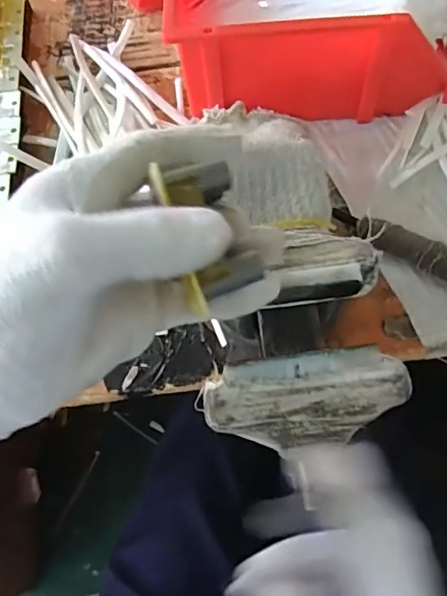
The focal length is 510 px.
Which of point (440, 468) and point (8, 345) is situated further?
point (440, 468)

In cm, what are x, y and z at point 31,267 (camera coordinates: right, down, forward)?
(-6.5, -1.0, 17.3)

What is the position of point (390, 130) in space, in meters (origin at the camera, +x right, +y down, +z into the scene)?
(0.159, -0.159, 0.473)

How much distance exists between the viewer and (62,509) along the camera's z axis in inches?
43.67

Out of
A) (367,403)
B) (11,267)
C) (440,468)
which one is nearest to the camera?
(11,267)

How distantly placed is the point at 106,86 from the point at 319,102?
21.4 centimetres

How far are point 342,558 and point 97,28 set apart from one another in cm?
56.9

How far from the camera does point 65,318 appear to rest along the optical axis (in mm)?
182

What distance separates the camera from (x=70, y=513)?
43.65 inches

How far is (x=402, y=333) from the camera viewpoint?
400 mm

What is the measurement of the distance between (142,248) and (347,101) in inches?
13.43

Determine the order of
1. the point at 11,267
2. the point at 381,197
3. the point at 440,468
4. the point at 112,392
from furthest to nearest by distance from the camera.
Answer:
the point at 440,468 > the point at 381,197 > the point at 112,392 > the point at 11,267

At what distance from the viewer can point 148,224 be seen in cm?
19.4

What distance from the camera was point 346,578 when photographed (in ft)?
0.768

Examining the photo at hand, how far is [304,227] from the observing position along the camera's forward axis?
1.021 feet

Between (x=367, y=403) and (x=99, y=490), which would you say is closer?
(x=367, y=403)

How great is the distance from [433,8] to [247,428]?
0.374 m

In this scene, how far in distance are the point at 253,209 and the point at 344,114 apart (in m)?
0.214

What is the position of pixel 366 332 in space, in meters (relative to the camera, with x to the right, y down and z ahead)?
(0.113, 0.027, 0.404)

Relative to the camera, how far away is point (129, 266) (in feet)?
0.623

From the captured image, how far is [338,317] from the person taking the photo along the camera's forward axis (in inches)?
16.13

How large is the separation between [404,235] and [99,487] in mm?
949

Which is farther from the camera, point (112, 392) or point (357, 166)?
point (357, 166)
